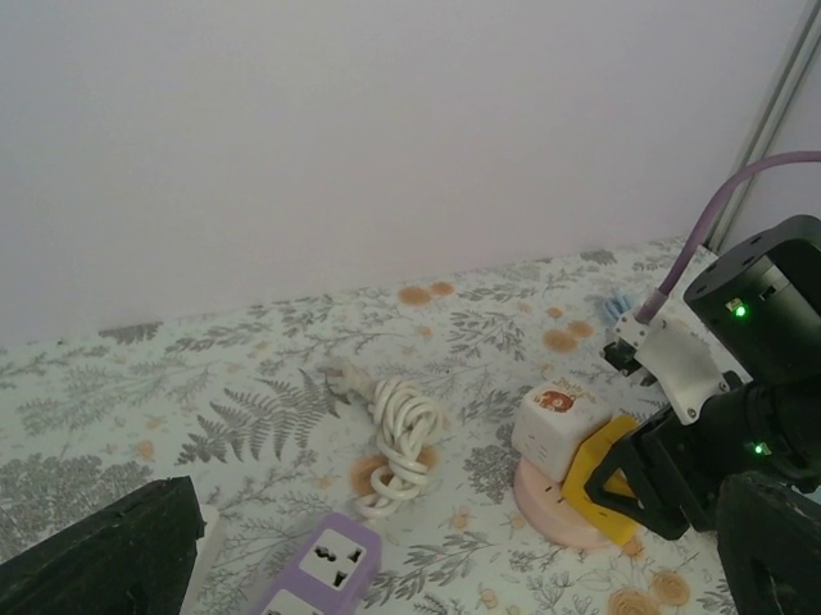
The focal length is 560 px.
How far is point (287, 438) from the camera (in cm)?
48.5
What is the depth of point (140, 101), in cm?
45.2
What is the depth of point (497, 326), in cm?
65.0
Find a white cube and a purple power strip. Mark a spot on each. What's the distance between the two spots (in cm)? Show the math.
White cube: at (563, 410), depth ≈ 42.9 cm
Purple power strip: at (322, 582), depth ≈ 35.9 cm
Difference across the image ≈ 19.8 cm
Depth difference = 42.9 − 35.9 = 7.0 cm
Total distance = √(difference across the image² + depth difference²) = √(19.8² + 7.0²) = 21.0 cm
